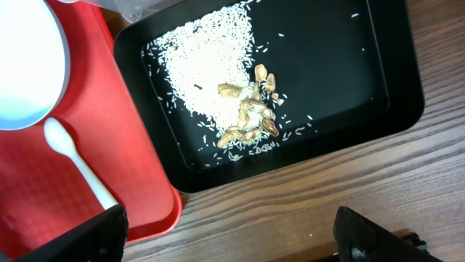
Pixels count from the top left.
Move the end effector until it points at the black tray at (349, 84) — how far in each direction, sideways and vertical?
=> 12.9 cm to the right, 1.0 cm up
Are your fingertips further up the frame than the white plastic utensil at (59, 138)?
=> no
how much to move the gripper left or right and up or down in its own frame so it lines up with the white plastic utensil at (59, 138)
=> 22.0 cm to the left, 6.2 cm down
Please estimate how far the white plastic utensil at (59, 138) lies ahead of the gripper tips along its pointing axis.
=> roughly 19.4 cm
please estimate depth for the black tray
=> roughly 25.5 cm
